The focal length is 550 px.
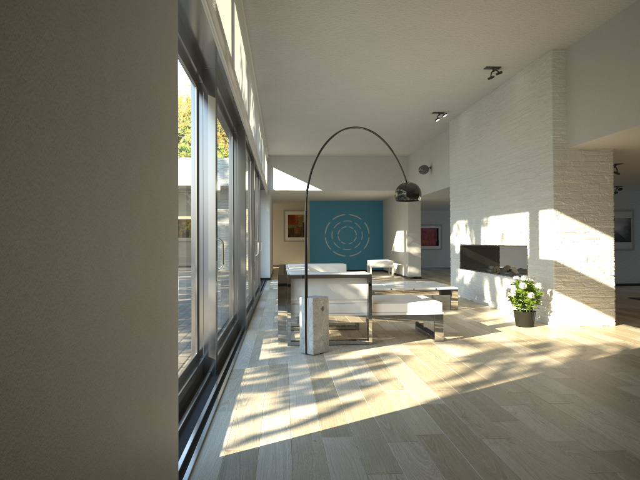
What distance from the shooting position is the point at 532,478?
2207mm

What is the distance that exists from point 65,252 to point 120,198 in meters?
0.36

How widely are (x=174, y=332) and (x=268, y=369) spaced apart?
2.20 m

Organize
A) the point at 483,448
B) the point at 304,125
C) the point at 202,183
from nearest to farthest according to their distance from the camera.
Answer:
the point at 483,448 → the point at 202,183 → the point at 304,125

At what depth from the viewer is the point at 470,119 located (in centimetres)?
873

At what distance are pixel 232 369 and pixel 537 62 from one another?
494 cm

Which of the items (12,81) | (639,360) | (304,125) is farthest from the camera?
(304,125)

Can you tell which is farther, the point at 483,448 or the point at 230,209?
the point at 230,209

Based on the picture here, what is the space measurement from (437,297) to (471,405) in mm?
6095

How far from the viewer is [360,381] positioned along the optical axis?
3739mm

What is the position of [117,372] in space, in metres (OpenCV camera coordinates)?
(-0.48, 0.33, 1.31)

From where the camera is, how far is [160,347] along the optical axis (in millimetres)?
1778

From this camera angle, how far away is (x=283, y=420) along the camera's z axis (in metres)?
2.93

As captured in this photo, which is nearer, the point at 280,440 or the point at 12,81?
the point at 12,81

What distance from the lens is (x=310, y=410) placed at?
10.2 ft

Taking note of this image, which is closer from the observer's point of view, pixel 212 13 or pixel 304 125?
pixel 212 13

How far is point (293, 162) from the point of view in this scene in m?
13.6

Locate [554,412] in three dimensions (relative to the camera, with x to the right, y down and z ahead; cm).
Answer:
(128, 99, 304)

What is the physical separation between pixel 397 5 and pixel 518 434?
377 cm

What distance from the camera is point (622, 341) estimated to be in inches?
203

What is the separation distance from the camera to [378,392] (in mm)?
3459

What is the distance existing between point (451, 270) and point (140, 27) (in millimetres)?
8730

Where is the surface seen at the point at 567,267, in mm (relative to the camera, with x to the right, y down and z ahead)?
(2714, 376, 6070)
